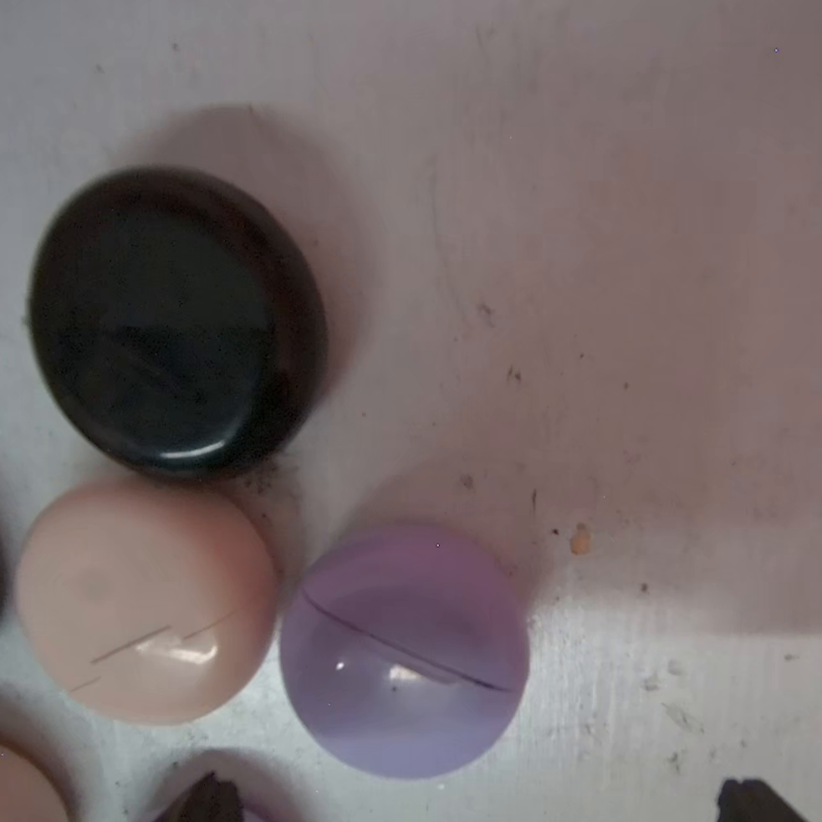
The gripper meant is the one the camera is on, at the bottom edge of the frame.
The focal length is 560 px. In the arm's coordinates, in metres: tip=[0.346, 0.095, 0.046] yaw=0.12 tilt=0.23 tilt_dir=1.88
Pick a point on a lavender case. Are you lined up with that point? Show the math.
Lavender case: at (404, 648)
Going straight down, the gripper lands at: (498, 761)
Gap right in the image: about -0.017 m
Gap up in the image: about 0.022 m
Image right, in the arm's axes = (cos(yaw), sin(yaw)) = (cos(0.12), sin(0.12)) = (0.993, 0.120)
Image up, in the arm's axes = (-sin(yaw), cos(yaw)) = (-0.120, 0.993)
Move = gap right * image right + gap up * image up = -0.017 * (0.993, 0.120) + 0.022 * (-0.120, 0.993) = (-0.020, 0.020) m
Goal = tip + move = (0.346, 0.095) + (-0.020, 0.020) = (0.326, 0.115) m
Length of the move = sqrt((-0.020)^2 + 0.020^2) = 0.028 m
Lined up (within 0.02 m)? 0.028 >= 0.02, so no
